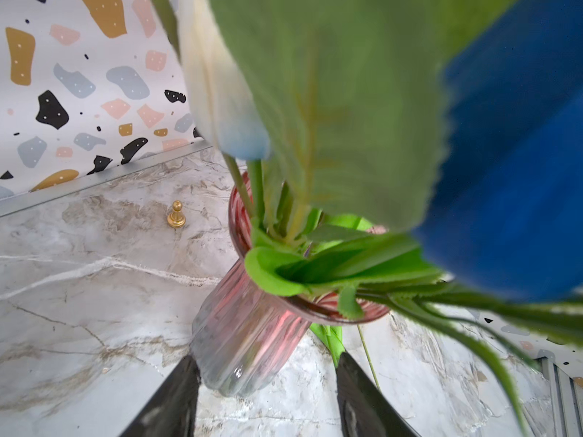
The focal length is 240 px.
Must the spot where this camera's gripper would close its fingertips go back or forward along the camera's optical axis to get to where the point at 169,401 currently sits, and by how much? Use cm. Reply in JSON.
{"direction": "back", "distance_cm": 2.7}

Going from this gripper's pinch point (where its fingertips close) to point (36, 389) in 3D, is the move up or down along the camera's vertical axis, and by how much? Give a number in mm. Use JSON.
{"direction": "down", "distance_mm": 84}

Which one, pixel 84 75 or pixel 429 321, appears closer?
pixel 429 321

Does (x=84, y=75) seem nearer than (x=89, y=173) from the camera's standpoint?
Yes

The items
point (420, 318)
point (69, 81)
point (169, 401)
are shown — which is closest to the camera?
point (169, 401)

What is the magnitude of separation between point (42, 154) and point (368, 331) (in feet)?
1.635

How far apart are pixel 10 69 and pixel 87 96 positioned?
0.245 ft

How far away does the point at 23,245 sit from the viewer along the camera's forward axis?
24.0 centimetres

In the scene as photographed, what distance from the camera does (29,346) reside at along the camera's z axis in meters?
0.197

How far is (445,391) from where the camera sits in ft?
1.168

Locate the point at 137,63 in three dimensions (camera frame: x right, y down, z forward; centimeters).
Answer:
(-21.6, -20.1, 32.7)

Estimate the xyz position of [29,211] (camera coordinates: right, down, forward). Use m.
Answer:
(-0.317, -0.009, 0.264)

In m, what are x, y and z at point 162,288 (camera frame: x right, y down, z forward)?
(-0.155, 0.079, 0.277)

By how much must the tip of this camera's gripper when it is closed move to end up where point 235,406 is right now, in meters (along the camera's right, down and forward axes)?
(-0.048, 0.127, 0.147)

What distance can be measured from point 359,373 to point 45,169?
433mm

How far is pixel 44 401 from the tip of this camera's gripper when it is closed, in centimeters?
23.9

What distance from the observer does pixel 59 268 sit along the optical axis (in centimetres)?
24.3

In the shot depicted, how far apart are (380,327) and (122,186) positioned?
1.405 ft

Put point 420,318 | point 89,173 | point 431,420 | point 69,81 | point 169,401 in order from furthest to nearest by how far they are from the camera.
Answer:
point 89,173 > point 431,420 > point 69,81 > point 420,318 > point 169,401

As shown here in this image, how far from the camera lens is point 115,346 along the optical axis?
0.225 m

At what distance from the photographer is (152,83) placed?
14.27 inches

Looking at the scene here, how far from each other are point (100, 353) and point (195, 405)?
0.682ft

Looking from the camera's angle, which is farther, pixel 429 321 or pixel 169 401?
pixel 429 321

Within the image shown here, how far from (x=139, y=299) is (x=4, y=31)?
27.6cm

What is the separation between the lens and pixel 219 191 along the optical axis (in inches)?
16.03

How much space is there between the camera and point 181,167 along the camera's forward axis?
40.4 cm

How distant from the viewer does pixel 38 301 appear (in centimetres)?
21.9
